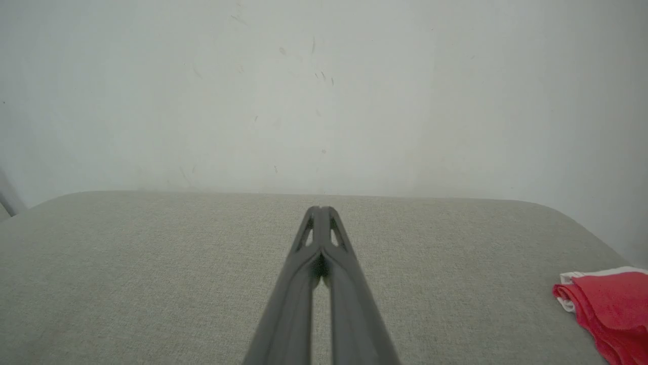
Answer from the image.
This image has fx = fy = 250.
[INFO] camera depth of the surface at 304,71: 522 millimeters
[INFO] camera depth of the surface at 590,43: 425 millimeters
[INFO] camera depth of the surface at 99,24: 537 millimeters
